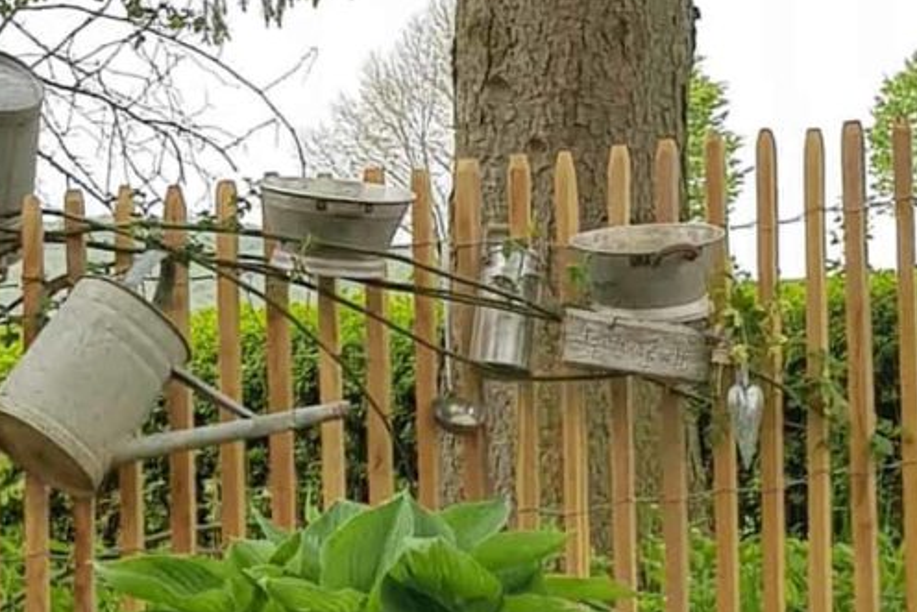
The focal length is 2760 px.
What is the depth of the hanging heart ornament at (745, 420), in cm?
575.0
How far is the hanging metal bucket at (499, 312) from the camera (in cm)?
547.3
